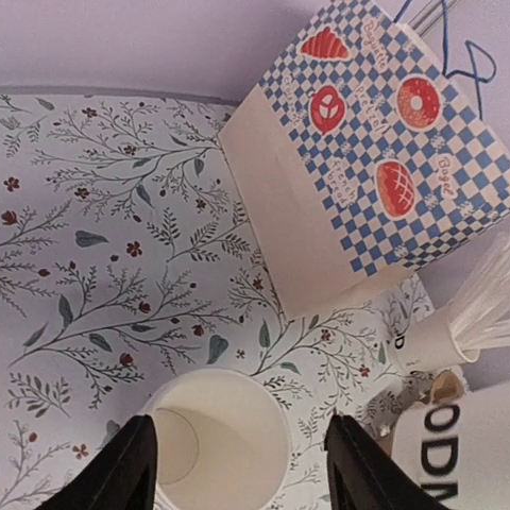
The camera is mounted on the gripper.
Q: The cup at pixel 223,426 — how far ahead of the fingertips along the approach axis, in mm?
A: 95
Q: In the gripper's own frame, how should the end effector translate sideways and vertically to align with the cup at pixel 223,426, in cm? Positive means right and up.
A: [-1.3, -12.5]
